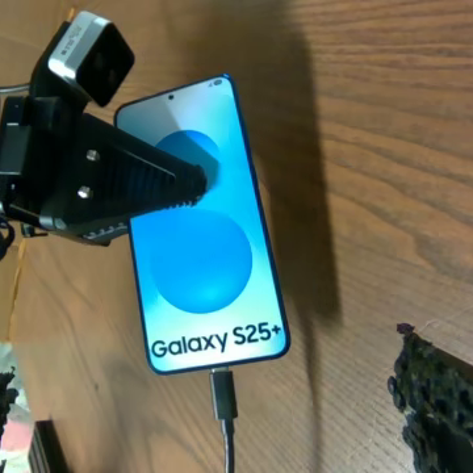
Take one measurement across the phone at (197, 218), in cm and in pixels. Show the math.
Actual size ≈ 15.0 cm
Opposite edges: (177, 89), (221, 365)
Size in pixels = sqrt((221 - 177)^2 + (365 - 89)^2) = 279 px
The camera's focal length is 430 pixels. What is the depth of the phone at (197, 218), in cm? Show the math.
Depth = focal length * actual size / size in pixels = 430 * 15.0 / 279 = 23.1 cm
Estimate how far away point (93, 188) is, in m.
0.230
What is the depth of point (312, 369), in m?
0.225
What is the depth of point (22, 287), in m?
0.836
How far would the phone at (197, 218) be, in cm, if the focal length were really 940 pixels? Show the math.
Depth = focal length * actual size / size in pixels = 940 * 15.0 / 279 = 50.5 cm
